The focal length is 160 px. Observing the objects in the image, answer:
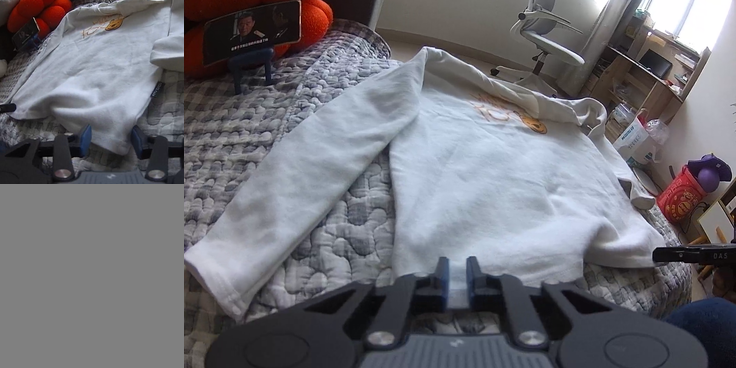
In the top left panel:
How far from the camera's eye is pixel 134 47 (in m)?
0.25

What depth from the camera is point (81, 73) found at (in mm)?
269

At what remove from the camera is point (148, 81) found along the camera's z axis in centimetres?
18.2

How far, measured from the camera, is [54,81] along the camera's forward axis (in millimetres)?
314

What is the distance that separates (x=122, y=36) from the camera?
28.7 cm

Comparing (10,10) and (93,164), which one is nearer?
(93,164)

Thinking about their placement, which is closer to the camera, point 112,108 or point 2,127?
point 112,108

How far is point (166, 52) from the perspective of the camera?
17.0 cm

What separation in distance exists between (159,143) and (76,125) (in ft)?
0.39

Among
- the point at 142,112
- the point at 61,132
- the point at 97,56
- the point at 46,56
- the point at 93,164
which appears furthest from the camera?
the point at 46,56

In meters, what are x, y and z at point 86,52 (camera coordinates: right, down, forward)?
(-0.013, -0.080, 0.324)

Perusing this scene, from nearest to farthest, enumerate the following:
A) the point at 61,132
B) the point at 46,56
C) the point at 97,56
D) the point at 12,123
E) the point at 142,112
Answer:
the point at 142,112 < the point at 61,132 < the point at 97,56 < the point at 12,123 < the point at 46,56

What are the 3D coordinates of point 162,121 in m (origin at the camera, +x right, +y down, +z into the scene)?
(0.071, 0.030, 0.150)

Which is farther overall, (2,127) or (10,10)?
(10,10)

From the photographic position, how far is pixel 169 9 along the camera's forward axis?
247 millimetres

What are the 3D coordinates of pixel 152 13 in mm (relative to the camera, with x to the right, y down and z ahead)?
(117, -158, 273)

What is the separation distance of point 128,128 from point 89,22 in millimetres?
366

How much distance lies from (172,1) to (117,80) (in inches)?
7.85

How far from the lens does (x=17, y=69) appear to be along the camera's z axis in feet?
2.18

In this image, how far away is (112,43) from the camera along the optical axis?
0.29 metres

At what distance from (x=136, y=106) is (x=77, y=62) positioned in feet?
0.65

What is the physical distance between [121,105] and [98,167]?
0.07 meters

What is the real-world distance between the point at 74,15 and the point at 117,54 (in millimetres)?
276
